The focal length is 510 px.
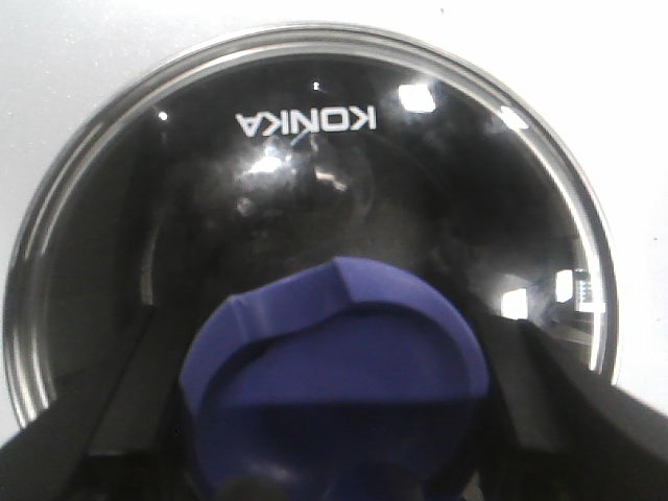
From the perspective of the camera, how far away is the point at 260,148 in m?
0.140

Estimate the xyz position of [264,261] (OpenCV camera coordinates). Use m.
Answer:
(-0.019, 0.009, 0.141)

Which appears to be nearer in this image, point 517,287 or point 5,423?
point 517,287

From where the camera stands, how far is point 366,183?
0.466 feet

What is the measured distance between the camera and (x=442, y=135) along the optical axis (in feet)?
0.464

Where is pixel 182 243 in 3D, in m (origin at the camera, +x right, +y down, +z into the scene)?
(-0.042, 0.005, 0.142)

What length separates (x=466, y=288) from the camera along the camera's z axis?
14.1 centimetres

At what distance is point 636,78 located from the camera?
0.234 meters

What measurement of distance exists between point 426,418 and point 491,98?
93 millimetres

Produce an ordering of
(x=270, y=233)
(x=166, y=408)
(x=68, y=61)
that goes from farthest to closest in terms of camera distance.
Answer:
(x=68, y=61) → (x=270, y=233) → (x=166, y=408)

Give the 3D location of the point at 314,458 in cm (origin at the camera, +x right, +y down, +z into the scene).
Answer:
(-0.3, 4.0, 8.8)

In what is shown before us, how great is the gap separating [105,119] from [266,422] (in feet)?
0.323

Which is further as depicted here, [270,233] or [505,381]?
[270,233]

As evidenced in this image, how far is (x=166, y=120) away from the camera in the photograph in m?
0.147

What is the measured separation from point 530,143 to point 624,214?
126mm

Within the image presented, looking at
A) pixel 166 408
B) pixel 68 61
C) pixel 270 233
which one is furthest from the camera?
pixel 68 61

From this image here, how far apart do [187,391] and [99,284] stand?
7.7 cm

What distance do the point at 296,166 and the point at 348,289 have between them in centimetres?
6.2

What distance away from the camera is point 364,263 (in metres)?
0.091

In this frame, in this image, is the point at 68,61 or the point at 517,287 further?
the point at 68,61

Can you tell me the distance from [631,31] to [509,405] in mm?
216

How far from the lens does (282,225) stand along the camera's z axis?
141mm

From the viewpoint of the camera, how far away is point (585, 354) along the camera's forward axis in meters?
0.149
